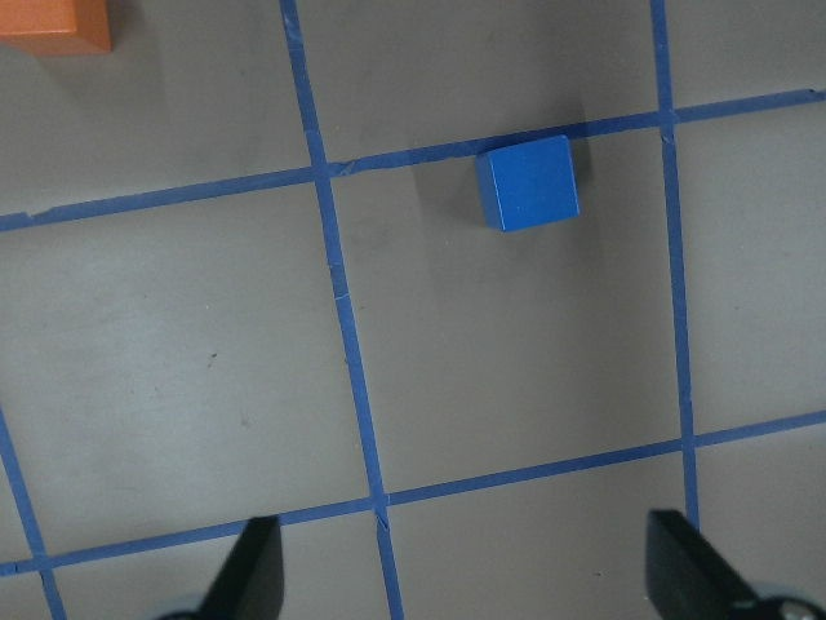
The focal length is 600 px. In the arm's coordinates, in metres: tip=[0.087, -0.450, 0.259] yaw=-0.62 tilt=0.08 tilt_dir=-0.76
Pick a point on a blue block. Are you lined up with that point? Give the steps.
Blue block: at (525, 180)
Spot straight below the gripper: (403, 346)
Error right in the image ≈ 0.073 m
Error up in the image ≈ 0.109 m
Image right, in the arm's axes = (cos(yaw), sin(yaw)) = (cos(-0.62), sin(-0.62)) = (0.814, -0.581)
Image up, in the arm's axes = (-sin(yaw), cos(yaw)) = (0.581, 0.814)
Move = error right × image right + error up × image up = 0.073 × (0.814, -0.581) + 0.109 × (0.581, 0.814) = (0.123, 0.046) m
New position = tip + move = (0.087, -0.450) + (0.123, 0.046) = (0.210, -0.404) m
Length of the move = √(0.123² + 0.046²) = 0.131 m
Lined up (within 0.02 m)? 0.131 ≥ 0.02, so no
